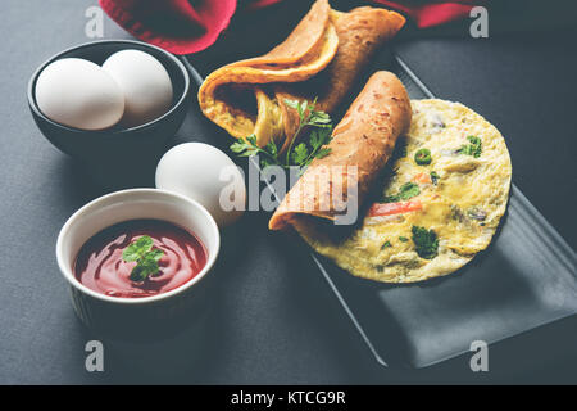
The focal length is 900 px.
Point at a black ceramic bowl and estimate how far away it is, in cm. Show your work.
Pixel: (116, 135)
Endpoints: (41, 130), (189, 87)
Size in pixels = sqrt((189 - 41)^2 + (130 - 87)^2) = 154 px
Real size: about 9.6 cm
Depth = focal length * real size / size in pixels = 900 * 9.6 / 154 = 56.1 cm
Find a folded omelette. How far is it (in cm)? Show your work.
Pixel: (412, 190)
Endpoints: (309, 244), (504, 141)
Size in pixels = sqrt((504 - 309)^2 + (244 - 141)^2) = 221 px
Real size: about 14.2 cm
Depth = focal length * real size / size in pixels = 900 * 14.2 / 221 = 57.8 cm
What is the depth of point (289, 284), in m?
0.554
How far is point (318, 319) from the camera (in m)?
0.537
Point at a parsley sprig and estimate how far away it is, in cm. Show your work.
Pixel: (294, 150)
Endpoints: (240, 156), (331, 123)
Size in pixels = sqrt((331 - 240)^2 + (156 - 123)^2) = 97 px
Real size: about 6.4 cm
Depth = focal length * real size / size in pixels = 900 * 6.4 / 97 = 59.4 cm
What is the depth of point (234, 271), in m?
0.559
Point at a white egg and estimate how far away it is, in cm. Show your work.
Pixel: (78, 95)
Endpoints: (37, 80), (123, 111)
Size in pixels = sqrt((123 - 37)^2 + (111 - 80)^2) = 91 px
Real size: about 5.5 cm
Depth = focal length * real size / size in pixels = 900 * 5.5 / 91 = 54.4 cm
